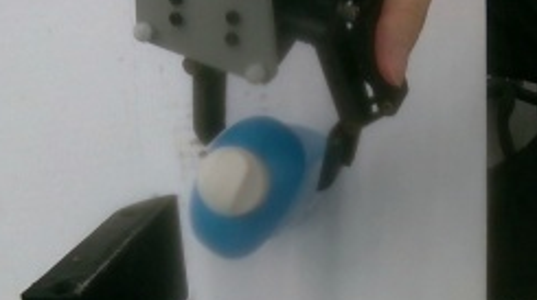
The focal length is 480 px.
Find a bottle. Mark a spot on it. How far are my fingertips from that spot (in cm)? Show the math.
Where the fingertips would meet: at (358, 240), depth ≈ 11.4 cm
Bottle: at (253, 187), depth ≈ 22.1 cm
Ahead = object depth - fingertip depth = 22.1 - 11.4 = 10.7 cm
Right of the fingertips ≈ -4.0 cm
Down from the fingertips ≈ -1.7 cm
Straight-line distance = √(ahead² + right² + down²) = √(10.7² + (-4.0)² + (-1.7)²) = 11.5 cm
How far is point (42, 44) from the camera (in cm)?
43.3
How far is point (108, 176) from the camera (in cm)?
43.5
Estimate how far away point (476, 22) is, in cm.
38.1
